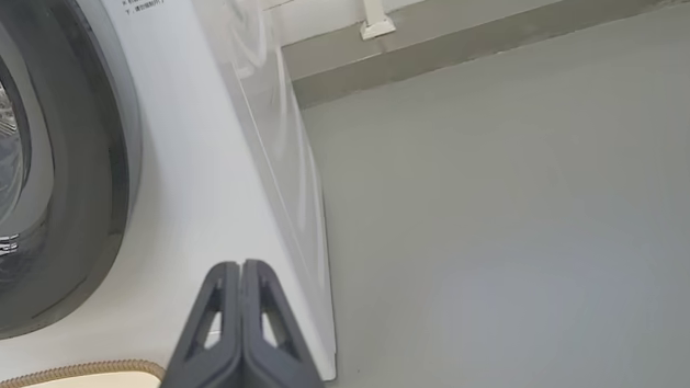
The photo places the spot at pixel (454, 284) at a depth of 26 inches.
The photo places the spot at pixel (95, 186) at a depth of 14 inches.
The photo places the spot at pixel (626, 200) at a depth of 27 inches.
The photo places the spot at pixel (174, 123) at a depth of 15 inches.
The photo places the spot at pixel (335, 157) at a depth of 36 inches.
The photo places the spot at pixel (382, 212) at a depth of 31 inches.
